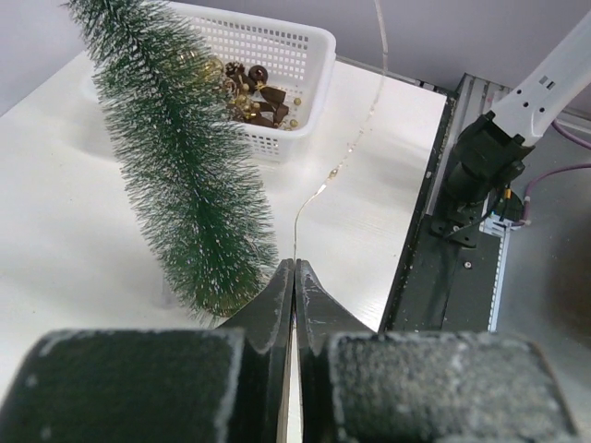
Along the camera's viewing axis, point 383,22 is 28.7 inches out.
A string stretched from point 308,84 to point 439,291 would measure 16.9 inches.
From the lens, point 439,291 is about 19.4 inches away.
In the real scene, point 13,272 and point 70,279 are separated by 3.0 inches, point to point.
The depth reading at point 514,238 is 21.5 inches.
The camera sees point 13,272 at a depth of 18.6 inches.
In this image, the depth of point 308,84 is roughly 26.4 inches.
